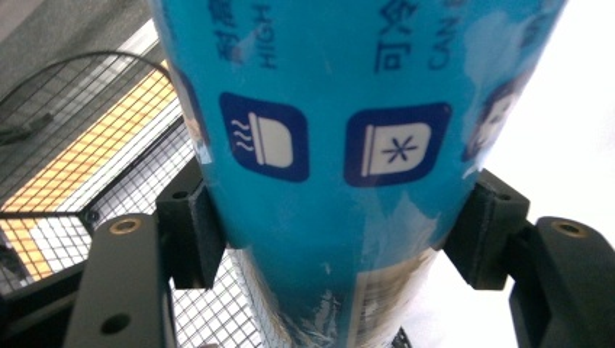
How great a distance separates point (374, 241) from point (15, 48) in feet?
5.209

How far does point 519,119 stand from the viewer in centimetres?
31.8

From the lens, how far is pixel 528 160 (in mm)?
312

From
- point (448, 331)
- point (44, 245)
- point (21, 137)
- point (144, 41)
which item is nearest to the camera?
point (448, 331)

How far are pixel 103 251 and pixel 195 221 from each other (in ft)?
0.063

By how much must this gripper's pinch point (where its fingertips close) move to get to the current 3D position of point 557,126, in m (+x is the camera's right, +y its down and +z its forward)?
(0.247, -0.043, 0.206)

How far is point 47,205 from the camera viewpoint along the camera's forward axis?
1.110 feet

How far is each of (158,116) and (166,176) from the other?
2.68 inches

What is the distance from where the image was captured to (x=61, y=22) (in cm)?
111.7

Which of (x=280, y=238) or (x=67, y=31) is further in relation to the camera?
(x=67, y=31)

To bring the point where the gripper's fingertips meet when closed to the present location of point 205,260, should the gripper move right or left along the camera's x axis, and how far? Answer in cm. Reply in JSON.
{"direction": "left", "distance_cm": 3.1}

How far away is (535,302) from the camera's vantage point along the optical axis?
6.6 cm

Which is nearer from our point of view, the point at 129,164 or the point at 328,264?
the point at 328,264

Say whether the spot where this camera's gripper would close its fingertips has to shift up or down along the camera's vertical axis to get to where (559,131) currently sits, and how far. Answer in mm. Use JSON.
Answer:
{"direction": "up", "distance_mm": 39}

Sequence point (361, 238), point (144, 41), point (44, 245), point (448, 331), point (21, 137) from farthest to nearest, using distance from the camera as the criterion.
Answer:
point (21, 137), point (144, 41), point (44, 245), point (448, 331), point (361, 238)

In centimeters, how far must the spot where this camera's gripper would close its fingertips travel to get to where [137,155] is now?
32.1

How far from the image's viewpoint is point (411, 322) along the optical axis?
31.0 cm

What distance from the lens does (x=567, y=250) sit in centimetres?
6.3

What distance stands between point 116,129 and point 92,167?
50mm

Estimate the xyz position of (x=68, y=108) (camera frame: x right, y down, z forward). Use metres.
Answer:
(-0.895, -0.249, 1.170)

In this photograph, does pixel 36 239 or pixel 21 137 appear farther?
pixel 21 137

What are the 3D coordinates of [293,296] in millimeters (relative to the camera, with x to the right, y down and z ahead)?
(-4, 31, 80)

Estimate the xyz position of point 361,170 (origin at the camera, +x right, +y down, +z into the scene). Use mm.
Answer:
(9, -1, 52)

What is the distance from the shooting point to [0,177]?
45.22 inches

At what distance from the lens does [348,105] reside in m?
0.045

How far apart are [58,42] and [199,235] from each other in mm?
1431

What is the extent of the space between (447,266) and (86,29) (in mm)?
1375
